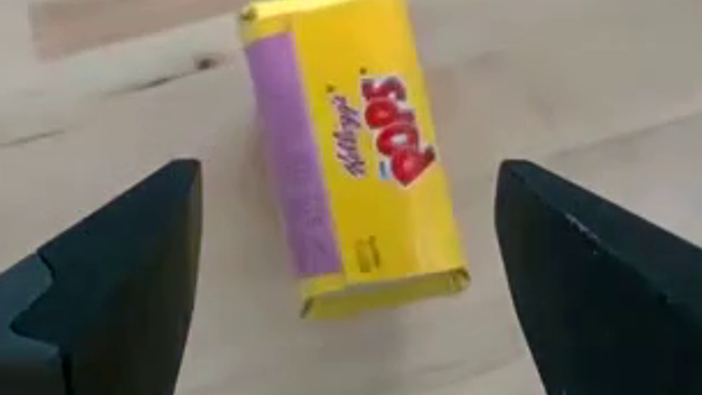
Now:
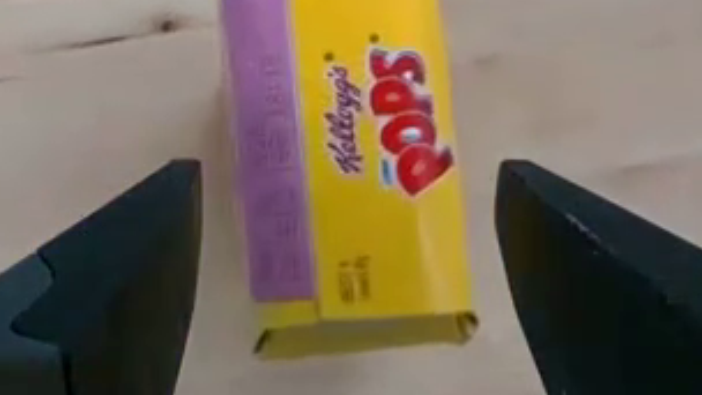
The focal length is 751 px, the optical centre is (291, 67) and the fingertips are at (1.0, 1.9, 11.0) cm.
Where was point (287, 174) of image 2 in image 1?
[309, 181]
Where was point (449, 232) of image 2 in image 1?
[436, 208]
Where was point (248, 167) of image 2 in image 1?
[280, 178]
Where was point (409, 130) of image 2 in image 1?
[398, 137]
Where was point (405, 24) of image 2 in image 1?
[387, 56]
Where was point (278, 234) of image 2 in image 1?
[308, 226]
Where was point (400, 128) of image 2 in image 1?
[391, 136]
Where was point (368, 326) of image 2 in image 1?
[383, 288]
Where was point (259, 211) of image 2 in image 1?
[293, 210]
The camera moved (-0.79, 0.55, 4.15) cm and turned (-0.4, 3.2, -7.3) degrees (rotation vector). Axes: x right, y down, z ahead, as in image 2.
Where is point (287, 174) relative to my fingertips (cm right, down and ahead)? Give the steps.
Match in image 1: (309, 181)
Lens distortion: small
With the camera's turn undone = (309, 181) rotated by (0.4, -3.2, 7.3) degrees = (253, 174)
Parallax in x = 253 - 287 = -34 px
Pixels from centre = 253 - 291 = -38 px
Depth = (focal length * move right - pixels from centre * move ahead) / parallax = (751 * (-0.79) - (-38) * 4.15) / (-34) = (-593.29 - (-157.7)) / (-34) = -435.59 / (-34) = 12.8 cm
Right of the camera = (x - centre x) * depth / focal length = (287 - 291) * 12.8 / 751 = -0.1 cm
Down from the camera = (y - centre y) * depth / focal length = (174 - 67) * 12.8 / 751 = 1.8 cm
Offset = (right, down, depth) - fingertips = (-0.1, 1.8, 12.8) - (1.0, 1.9, 11.0) = (-1.1, -0.1, 1.8) cm
Is that point where the fingertips would close? no
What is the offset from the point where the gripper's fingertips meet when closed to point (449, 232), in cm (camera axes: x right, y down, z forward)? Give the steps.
Match in image 1: (436, 208)
Lens distortion: small
With the camera's turn undone = (436, 208) rotated by (0.4, -3.2, 7.3) degrees = (374, 216)
Parallax in x = 374 - 449 = -75 px
Pixels from centre = 374 - 291 = 83 px
Depth = (focal length * move right - pixels from centre * move ahead) / parallax = (751 * (-0.79) - 83 * 4.15) / (-75) = (-593.29 - 344.45) / (-75) = -937.74 / (-75) = 12.5 cm
Right of the camera = (x - centre x) * depth / focal length = (449 - 291) * 12.5 / 751 = 2.6 cm
Down from the camera = (y - centre y) * depth / focal length = (232 - 67) * 12.5 / 751 = 2.7 cm
Offset = (right, down, depth) - fingertips = (2.6, 2.7, 12.5) - (1.0, 1.9, 11.0) = (1.6, 0.8, 1.5) cm
Is that point where the fingertips would close? maybe
